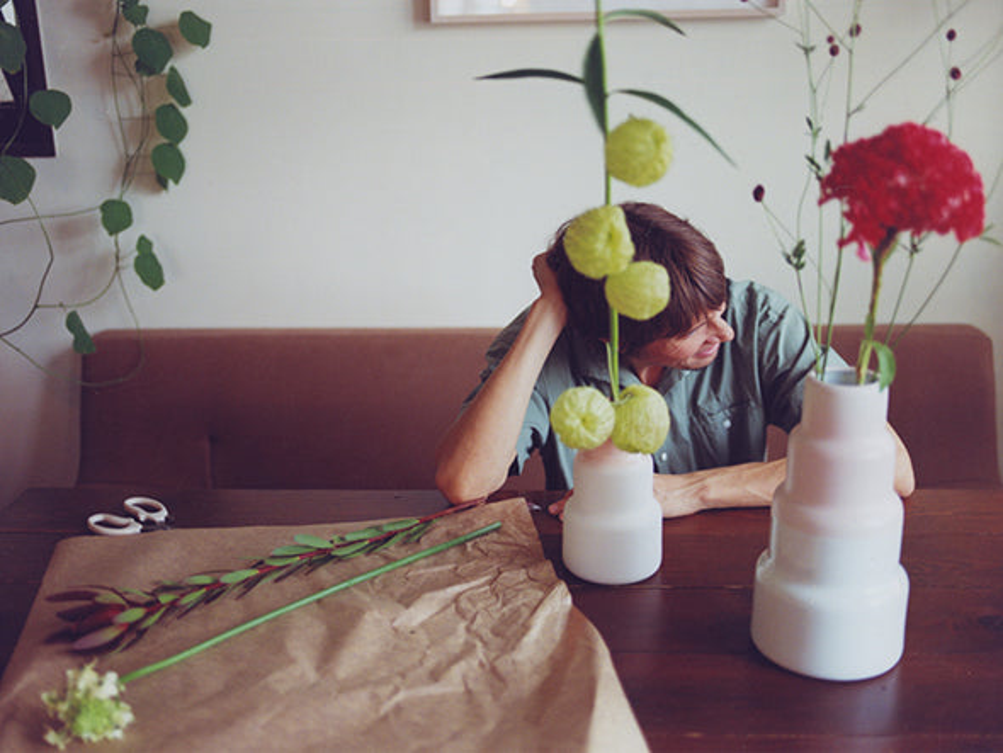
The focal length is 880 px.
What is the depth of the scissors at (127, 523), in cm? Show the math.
Edges: (86, 525), (167, 507)
True size across the line of sight ~ 11.1 cm
Size in pixels = sqrt((167 - 86)**2 + (525 - 507)**2) = 83 px
Distance = focal length * true size / size in pixels = 880 * 11.1 / 83 = 117.7 cm
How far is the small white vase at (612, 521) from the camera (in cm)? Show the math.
Edges: (609, 440), (609, 585)
True size across the line of sight ~ 15.8 cm
Size in pixels = 585 - 440 = 145 px
Distance = focal length * true size / size in pixels = 880 * 15.8 / 145 = 95.9 cm
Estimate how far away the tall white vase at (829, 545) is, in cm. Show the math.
Edges: (852, 370), (825, 681)
True size across the line of sight ~ 27.6 cm
Size in pixels = sqrt((852 - 825)**2 + (681 - 370)**2) = 312 px
Distance = focal length * true size / size in pixels = 880 * 27.6 / 312 = 77.8 cm
